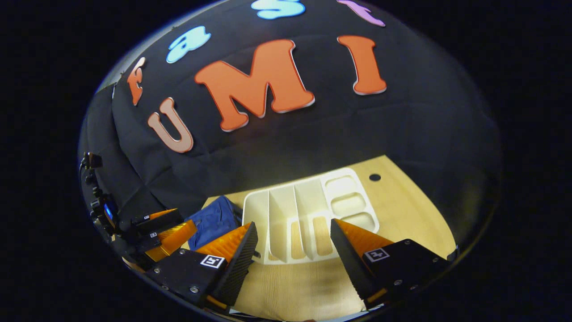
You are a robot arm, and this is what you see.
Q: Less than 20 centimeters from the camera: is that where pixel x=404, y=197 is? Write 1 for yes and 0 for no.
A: 0
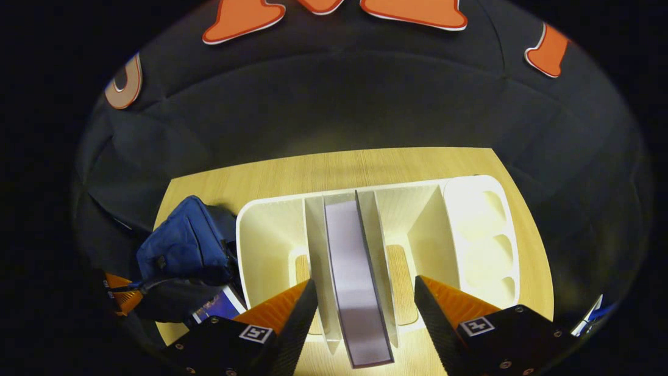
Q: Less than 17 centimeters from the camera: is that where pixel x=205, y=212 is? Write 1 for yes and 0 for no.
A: 0
